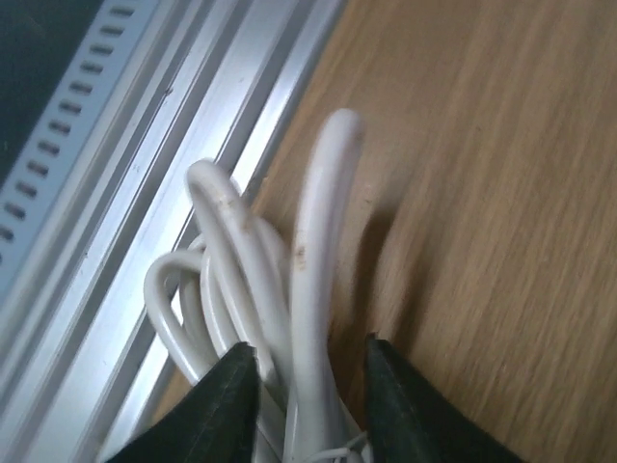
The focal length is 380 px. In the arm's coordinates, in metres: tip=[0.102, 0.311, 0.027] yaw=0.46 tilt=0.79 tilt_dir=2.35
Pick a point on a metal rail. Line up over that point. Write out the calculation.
Metal rail: pixel (145, 164)
Where the gripper would land: (311, 362)
Offset right in the image ≈ -0.079 m
Offset up in the image ≈ 0.078 m
Image right, in the arm's axes = (cos(yaw), sin(yaw)) = (cos(0.46), sin(0.46)) = (0.896, 0.444)
Image up, in the arm's axes = (-sin(yaw), cos(yaw)) = (-0.444, 0.896)
Move = offset right × image right + offset up × image up = -0.079 × (0.896, 0.444) + 0.078 × (-0.444, 0.896) = (-0.105, 0.035) m
Target = tip + move = (0.102, 0.311) + (-0.105, 0.035) = (-0.003, 0.346) m
Length of the move = √((-0.105)² + 0.035²) = 0.111 m
Lined up before the move (within 0.02 m)? 0.111 ≥ 0.02, so no
